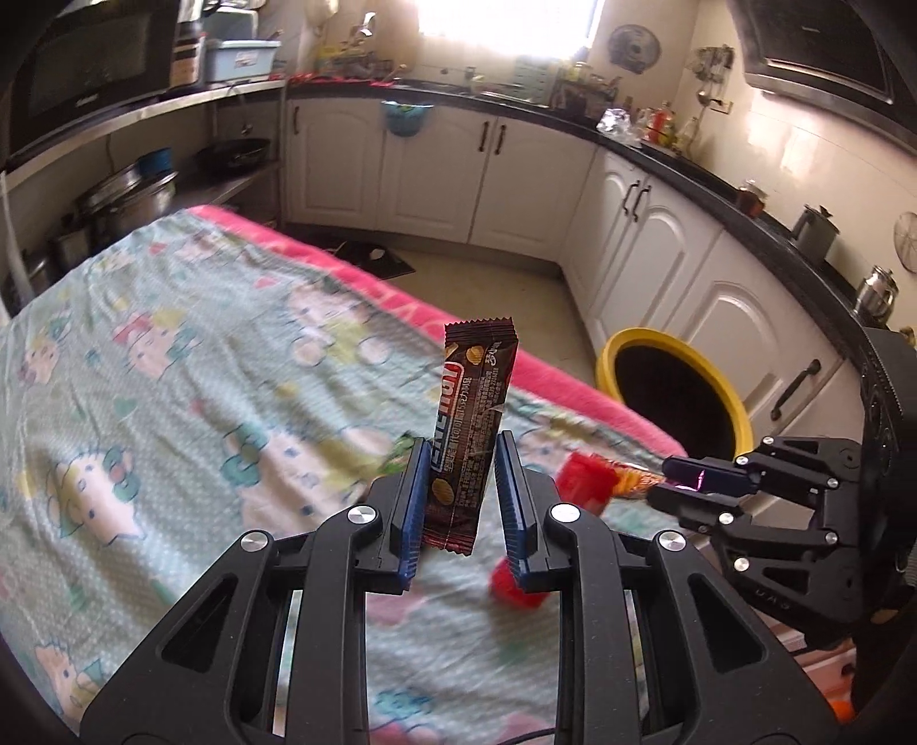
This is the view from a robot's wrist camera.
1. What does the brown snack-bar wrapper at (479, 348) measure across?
Approx. 0.019 meters
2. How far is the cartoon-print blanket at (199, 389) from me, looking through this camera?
Approx. 0.219 meters
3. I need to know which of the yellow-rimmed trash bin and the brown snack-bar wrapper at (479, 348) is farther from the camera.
The yellow-rimmed trash bin
